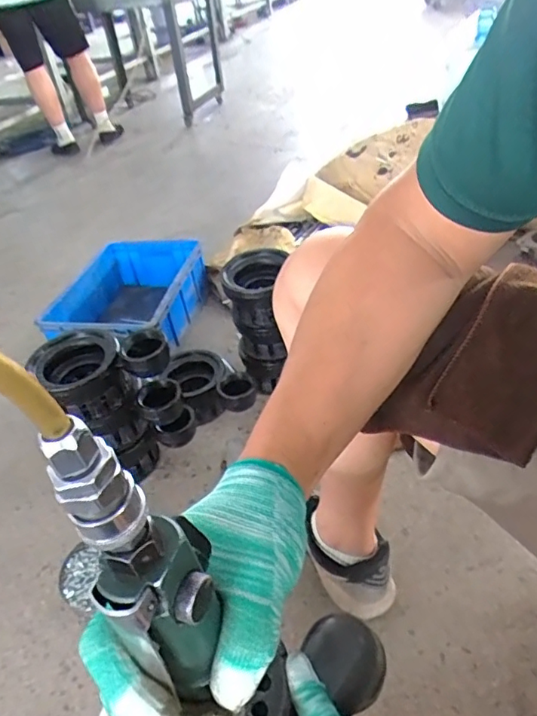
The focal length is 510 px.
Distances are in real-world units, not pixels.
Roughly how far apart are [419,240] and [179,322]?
3.069 ft

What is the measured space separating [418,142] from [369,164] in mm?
144

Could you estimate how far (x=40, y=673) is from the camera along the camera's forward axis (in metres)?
0.70

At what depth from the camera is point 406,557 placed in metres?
0.76

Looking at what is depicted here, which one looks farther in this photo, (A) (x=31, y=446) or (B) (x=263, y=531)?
(A) (x=31, y=446)

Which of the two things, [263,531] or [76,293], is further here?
[76,293]

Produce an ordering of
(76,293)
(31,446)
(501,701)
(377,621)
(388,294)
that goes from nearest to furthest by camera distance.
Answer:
(388,294), (501,701), (377,621), (31,446), (76,293)

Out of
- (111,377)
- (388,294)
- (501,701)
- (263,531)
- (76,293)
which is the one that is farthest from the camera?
(76,293)

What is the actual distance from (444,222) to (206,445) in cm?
71.5

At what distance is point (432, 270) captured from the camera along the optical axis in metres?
0.37

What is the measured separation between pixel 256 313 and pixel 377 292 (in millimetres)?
604

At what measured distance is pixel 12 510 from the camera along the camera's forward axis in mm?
913

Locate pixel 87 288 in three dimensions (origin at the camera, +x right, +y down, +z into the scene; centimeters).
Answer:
(-46.5, -18.0, 131.0)

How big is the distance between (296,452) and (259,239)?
1.17 m

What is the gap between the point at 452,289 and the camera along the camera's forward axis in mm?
392

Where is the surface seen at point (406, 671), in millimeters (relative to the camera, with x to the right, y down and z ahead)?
(176, 399, 647)

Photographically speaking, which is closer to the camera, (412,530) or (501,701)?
(501,701)

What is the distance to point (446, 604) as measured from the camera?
2.323ft

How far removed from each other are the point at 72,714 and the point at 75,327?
0.72m

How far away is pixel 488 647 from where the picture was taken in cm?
65.9

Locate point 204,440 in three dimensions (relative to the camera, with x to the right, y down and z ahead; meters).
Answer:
(-0.125, 0.160, 0.986)

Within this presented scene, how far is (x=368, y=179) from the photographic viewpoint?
142.7cm

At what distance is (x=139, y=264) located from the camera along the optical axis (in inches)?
53.87
